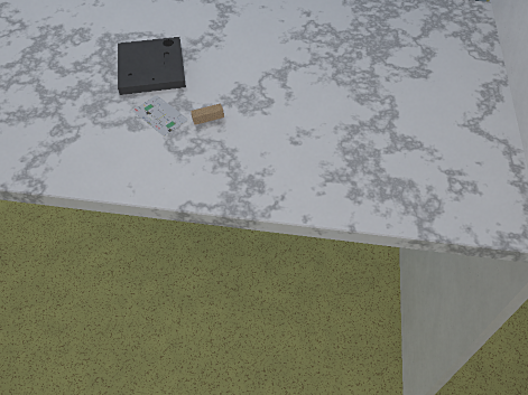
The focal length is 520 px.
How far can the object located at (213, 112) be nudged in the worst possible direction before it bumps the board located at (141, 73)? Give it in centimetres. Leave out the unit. 7.8
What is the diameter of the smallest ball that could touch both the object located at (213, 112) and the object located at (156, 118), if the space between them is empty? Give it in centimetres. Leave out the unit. 0.7
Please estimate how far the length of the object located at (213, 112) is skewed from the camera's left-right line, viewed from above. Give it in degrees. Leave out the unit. 20
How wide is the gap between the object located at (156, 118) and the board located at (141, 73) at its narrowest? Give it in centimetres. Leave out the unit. 1.2
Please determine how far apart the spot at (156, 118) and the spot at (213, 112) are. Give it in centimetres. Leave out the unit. 10.1
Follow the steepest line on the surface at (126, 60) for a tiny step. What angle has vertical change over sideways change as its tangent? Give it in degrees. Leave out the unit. 0
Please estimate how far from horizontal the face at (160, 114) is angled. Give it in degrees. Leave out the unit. 0
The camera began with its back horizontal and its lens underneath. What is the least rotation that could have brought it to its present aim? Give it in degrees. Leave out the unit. 35
